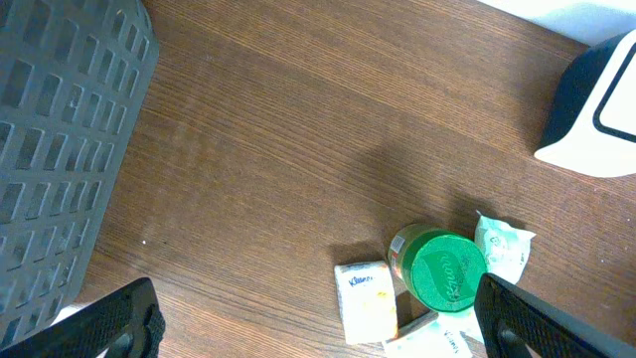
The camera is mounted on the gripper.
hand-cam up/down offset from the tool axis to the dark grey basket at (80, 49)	up by 5.6 centimetres
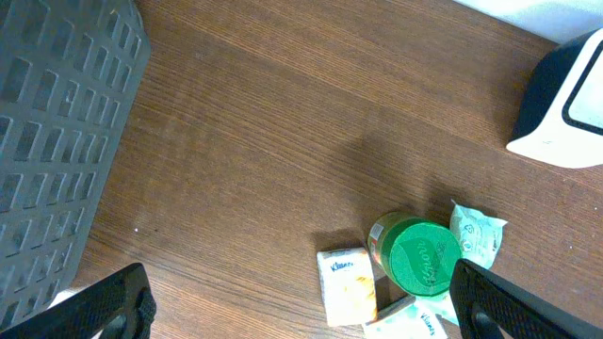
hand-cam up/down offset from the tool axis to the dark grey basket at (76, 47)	up by 5.5 centimetres
